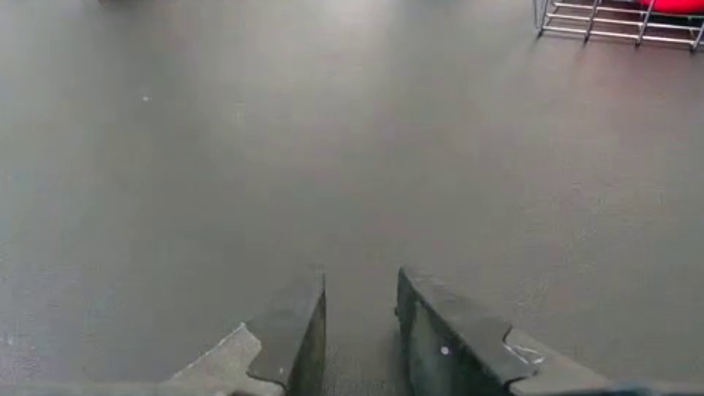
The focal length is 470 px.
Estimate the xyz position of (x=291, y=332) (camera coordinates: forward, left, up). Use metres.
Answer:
(0.071, 0.009, -0.020)

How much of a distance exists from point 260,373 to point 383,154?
0.451 ft

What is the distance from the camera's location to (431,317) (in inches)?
3.25

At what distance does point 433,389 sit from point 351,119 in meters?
0.146

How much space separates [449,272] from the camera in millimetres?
136

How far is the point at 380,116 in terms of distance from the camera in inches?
8.45

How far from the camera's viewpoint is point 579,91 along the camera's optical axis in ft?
0.772

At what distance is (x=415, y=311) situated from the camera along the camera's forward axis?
3.64 inches

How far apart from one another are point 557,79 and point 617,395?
23.5 cm

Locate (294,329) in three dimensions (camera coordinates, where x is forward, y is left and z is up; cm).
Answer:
(7.2, 0.9, -2.0)

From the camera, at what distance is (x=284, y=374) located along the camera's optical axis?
0.059 metres

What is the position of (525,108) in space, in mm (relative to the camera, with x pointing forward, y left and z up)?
(221, -78, 41)

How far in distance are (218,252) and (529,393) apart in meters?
0.105

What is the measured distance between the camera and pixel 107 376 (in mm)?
106

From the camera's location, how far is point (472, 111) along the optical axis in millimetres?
219

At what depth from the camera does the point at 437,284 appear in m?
0.096
